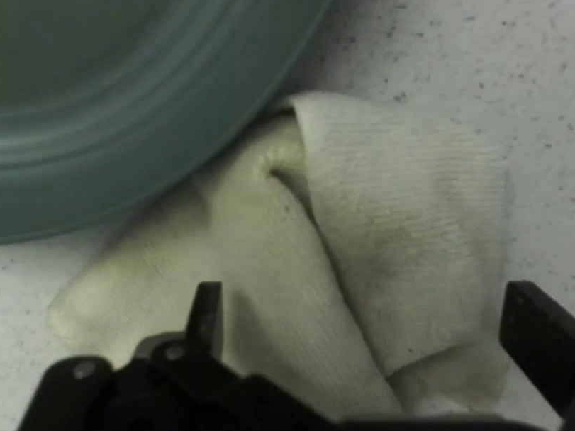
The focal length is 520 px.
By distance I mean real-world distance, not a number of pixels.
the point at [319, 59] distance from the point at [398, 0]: 0.029 m
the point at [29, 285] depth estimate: 0.204 m
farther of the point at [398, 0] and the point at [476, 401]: the point at [476, 401]
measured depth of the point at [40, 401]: 0.095 m
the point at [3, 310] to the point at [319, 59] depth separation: 0.039 m
